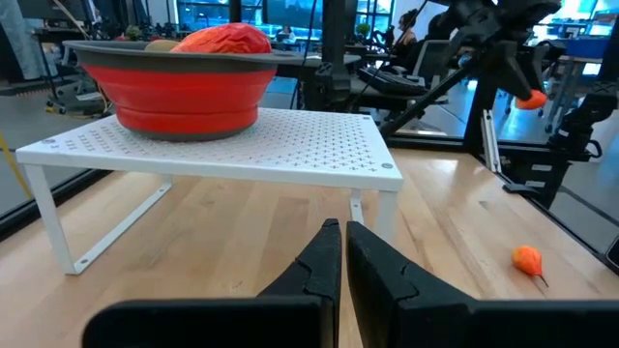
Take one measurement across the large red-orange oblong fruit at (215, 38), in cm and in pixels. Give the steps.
True size: about 7.7 cm
Opposite edges: (185, 38), (268, 38)
Size in the image = 268 - 185 = 83 px
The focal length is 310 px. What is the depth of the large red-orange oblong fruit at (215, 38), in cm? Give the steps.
Distance = focal length * true size / size in the image = 310 * 7.7 / 83 = 28.8 cm
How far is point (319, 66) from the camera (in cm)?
70.2
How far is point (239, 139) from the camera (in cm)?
31.6
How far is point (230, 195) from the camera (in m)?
0.492
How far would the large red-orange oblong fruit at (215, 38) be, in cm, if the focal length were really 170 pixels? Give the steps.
Distance = focal length * true size / size in the image = 170 * 7.7 / 83 = 15.8 cm
